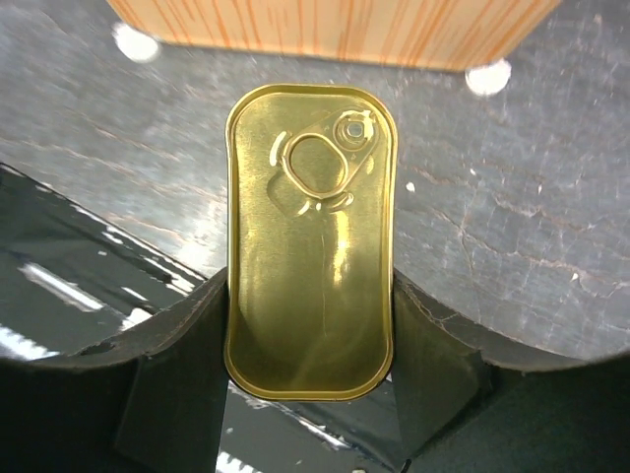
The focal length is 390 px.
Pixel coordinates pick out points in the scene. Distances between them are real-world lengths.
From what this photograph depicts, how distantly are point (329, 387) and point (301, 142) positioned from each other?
0.082 metres

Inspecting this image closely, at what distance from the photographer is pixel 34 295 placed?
0.315 meters

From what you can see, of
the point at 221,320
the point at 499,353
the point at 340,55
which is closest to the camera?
the point at 499,353

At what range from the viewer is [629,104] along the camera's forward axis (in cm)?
33.2

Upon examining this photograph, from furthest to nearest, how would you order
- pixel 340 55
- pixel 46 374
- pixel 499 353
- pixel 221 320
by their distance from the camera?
pixel 340 55 > pixel 221 320 > pixel 499 353 > pixel 46 374

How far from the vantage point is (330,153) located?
5.21 inches

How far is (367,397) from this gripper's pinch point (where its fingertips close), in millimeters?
206

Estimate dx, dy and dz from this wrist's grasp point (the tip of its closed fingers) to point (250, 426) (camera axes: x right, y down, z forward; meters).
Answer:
(-0.050, 0.135, 0.159)

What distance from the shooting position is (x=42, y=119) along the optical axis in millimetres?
327

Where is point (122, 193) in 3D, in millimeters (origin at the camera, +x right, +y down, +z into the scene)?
(-163, -37, 323)

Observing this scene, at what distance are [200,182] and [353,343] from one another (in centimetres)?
24.2

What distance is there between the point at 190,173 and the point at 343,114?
22.4cm

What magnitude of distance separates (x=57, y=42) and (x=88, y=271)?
20.1cm

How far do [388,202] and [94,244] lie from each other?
0.281 meters

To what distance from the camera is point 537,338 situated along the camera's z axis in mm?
319

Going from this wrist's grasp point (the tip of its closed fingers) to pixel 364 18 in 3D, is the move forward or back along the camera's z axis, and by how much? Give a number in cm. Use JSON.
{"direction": "forward", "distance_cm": 11.8}

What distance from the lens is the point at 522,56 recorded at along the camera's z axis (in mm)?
334

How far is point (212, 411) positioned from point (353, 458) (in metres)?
0.245

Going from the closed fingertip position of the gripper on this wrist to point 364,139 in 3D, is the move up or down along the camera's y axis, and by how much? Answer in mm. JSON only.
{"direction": "up", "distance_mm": 51}

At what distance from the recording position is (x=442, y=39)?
0.932ft

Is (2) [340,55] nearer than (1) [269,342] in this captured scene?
No

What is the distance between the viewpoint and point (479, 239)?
1.062 feet

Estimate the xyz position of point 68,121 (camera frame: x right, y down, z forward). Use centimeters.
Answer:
(-21.2, -10.0, 32.7)

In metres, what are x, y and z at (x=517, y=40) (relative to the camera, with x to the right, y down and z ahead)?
(0.147, -0.143, 0.276)

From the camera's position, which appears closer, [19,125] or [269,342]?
[269,342]

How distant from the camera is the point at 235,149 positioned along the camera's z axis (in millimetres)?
132

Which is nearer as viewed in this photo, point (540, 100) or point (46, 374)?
point (46, 374)
